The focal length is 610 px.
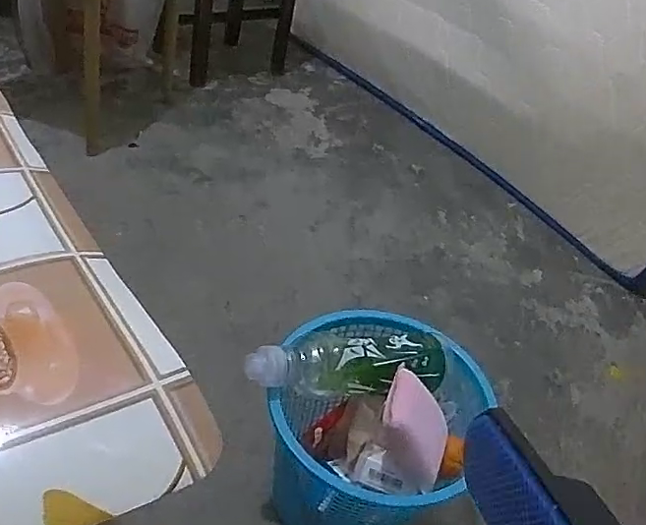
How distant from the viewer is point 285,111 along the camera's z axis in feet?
5.092

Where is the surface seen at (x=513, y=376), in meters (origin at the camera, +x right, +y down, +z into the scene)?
(0.330, 0.191, 0.989)

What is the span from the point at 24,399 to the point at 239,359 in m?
0.659

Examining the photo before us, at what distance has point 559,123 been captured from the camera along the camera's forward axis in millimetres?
1283

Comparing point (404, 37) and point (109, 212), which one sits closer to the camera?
point (109, 212)

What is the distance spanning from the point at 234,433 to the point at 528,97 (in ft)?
3.334

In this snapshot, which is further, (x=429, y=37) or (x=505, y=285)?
(x=429, y=37)

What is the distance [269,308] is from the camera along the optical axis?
1.005 m

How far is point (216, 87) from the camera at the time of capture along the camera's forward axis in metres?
1.595

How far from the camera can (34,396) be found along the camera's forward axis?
0.828 feet

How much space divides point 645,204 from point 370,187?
623 millimetres

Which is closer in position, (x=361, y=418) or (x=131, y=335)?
(x=131, y=335)

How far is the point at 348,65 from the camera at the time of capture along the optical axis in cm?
178.1

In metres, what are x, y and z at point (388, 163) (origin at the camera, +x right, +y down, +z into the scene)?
(0.162, -0.236, 1.449)

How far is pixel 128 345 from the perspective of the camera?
0.287m

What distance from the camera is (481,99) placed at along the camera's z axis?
56.73 inches

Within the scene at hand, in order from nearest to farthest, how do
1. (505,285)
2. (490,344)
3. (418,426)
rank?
(418,426) < (490,344) < (505,285)

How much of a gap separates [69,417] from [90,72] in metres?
1.041

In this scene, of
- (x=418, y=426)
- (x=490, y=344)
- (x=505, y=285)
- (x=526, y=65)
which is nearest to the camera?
(x=418, y=426)

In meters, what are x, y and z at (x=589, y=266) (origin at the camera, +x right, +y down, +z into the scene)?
(0.611, 0.011, 1.288)

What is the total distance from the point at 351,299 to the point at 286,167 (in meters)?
0.413

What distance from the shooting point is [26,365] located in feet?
0.863

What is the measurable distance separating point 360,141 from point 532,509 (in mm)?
1465
